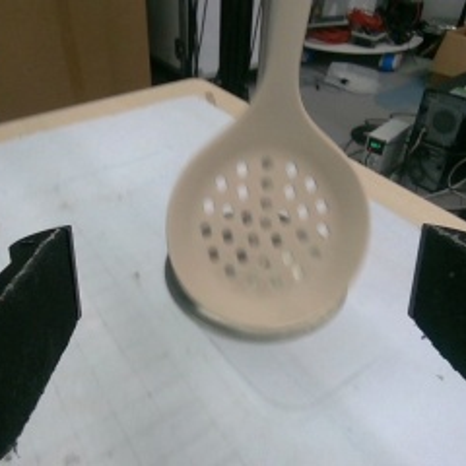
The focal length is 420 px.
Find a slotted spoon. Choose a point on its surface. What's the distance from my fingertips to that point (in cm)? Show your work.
Where the fingertips would meet: at (233, 257), depth ≈ 11.2 cm
Slotted spoon: at (266, 222), depth ≈ 28.8 cm
Ahead = object depth − fingertip depth = 28.8 − 11.2 = 17.6 cm
Right of the fingertips ≈ 3.7 cm
Down from the fingertips ≈ -1.3 cm
Distance = √(ahead² + right² + down²) = √(17.6² + 3.7² + (-1.3)²) = 18.0 cm
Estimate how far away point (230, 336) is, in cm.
29.6
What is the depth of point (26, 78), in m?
1.745
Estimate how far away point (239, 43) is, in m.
1.386
